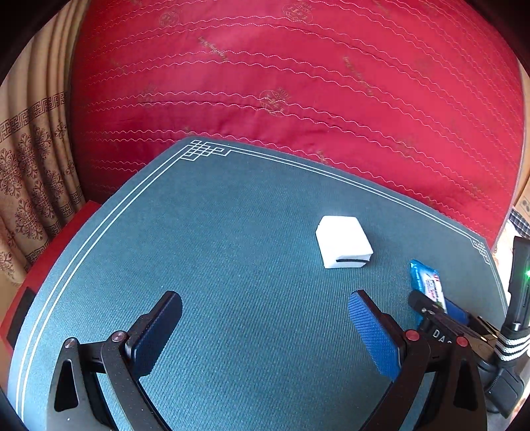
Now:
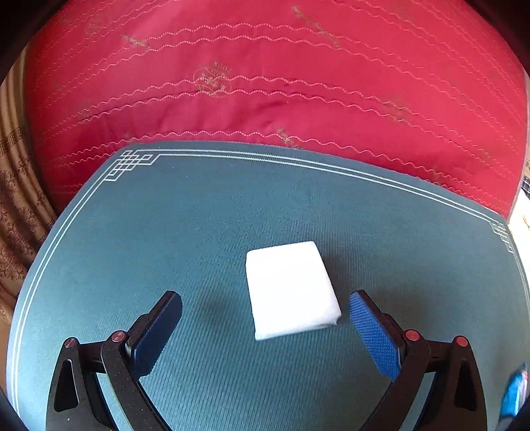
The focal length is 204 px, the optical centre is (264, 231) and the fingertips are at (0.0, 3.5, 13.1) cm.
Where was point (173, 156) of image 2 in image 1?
[240, 154]
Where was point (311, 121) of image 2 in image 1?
[343, 149]
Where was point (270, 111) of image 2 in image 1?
[313, 136]
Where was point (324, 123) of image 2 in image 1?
[352, 152]
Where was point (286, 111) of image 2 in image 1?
[325, 138]
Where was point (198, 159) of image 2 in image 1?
[259, 160]
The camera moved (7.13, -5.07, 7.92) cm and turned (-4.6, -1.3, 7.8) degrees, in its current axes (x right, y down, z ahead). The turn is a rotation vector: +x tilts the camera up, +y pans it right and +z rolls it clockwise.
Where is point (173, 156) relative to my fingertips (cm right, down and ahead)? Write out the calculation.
In image 1: (240, 154)
Lens distortion: too large to triangulate
Estimated depth ≈ 22.3 cm
Right of the camera ≈ -11.4 cm
Down from the camera ≈ -9.3 cm
Offset = (right, down, depth) − fingertips = (-11.4, -9.3, 22.3) − (0.0, 3.5, 13.1) = (-11.4, -12.8, 9.2) cm
Between the fingers? no
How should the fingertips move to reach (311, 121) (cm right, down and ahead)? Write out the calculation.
In image 1: (343, 149)
Lens distortion: too large to triangulate
Estimated depth ≈ 28.0 cm
Right of the camera ≈ 7.3 cm
Down from the camera ≈ -17.3 cm
Offset = (right, down, depth) − fingertips = (7.3, -17.3, 28.0) − (0.0, 3.5, 13.1) = (7.3, -20.8, 14.9) cm
Between the fingers? no
